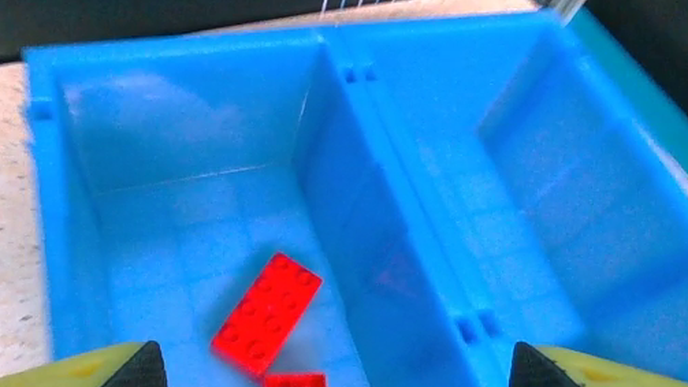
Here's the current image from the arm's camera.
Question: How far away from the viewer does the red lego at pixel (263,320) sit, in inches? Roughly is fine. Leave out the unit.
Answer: 11

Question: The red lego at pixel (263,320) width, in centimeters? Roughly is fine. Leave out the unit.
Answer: 3

